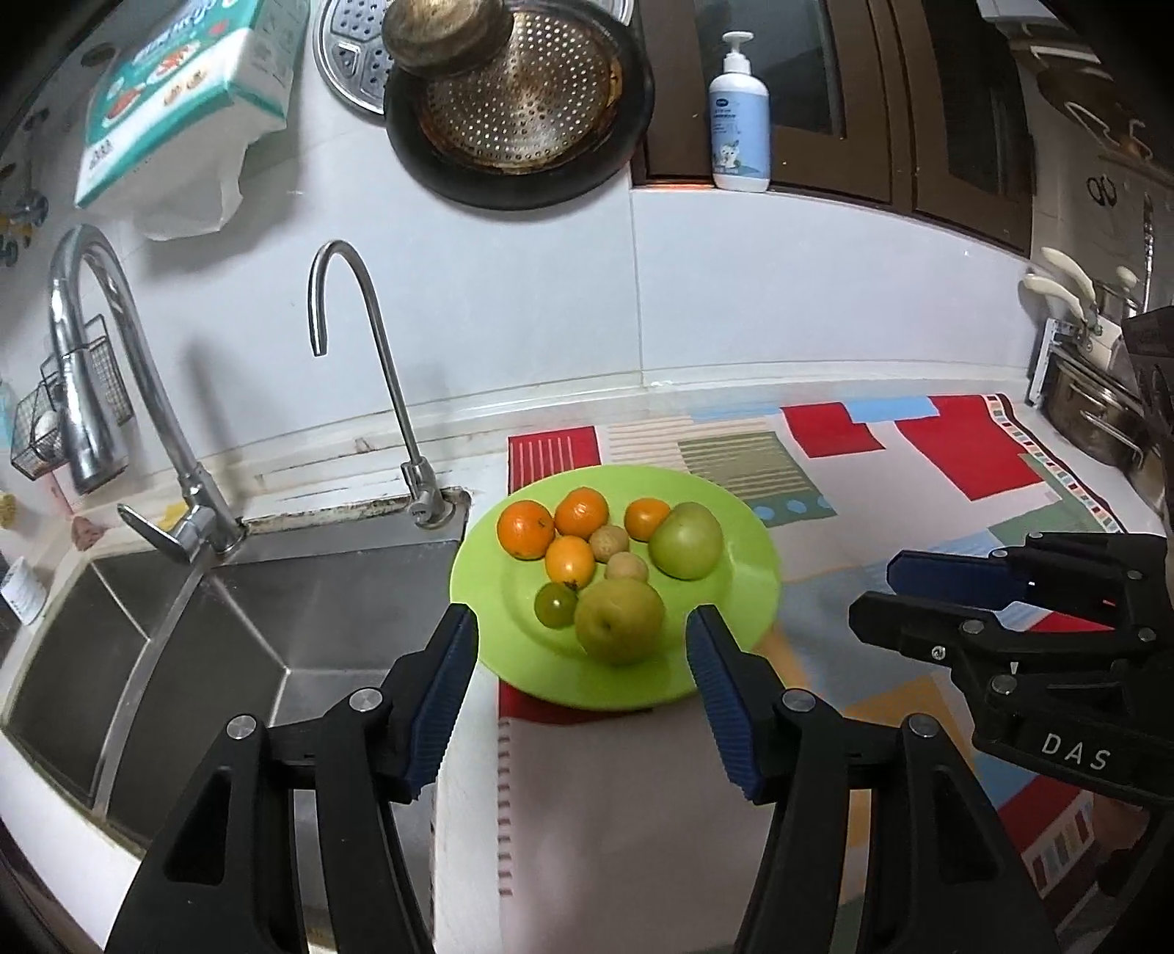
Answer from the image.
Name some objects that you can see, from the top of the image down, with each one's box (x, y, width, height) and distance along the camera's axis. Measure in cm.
- silver faucet: [307, 240, 146, 288]; 36.9 cm
- green plate: [450, 465, 331, 246]; 24.1 cm
- orange tangerine: [555, 487, 54, 53]; 31.2 cm
- orange tangerine: [624, 498, 47, 44]; 31.2 cm
- orange tangerine: [496, 500, 59, 60]; 30.5 cm
- green apple: [648, 502, 76, 78]; 27.2 cm
- orange tangerine: [544, 536, 52, 55]; 28.4 cm
- green apple: [575, 578, 91, 88]; 22.4 cm
- small green fruit: [534, 582, 44, 47]; 26.2 cm

